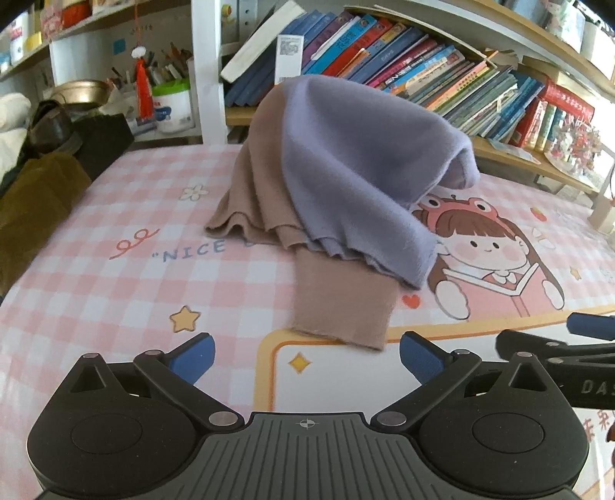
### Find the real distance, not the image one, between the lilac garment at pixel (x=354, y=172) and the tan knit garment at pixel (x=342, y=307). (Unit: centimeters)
11.9 centimeters

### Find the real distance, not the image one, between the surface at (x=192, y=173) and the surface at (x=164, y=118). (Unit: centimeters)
20.4 centimeters

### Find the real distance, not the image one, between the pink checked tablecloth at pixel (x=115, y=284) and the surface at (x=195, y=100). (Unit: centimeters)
39.4 centimeters

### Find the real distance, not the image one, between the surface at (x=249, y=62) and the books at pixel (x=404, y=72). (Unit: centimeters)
26.7 centimeters

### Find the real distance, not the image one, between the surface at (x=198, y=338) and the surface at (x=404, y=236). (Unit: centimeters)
18.5 centimeters

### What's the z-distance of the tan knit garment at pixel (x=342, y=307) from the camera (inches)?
8.6 inches

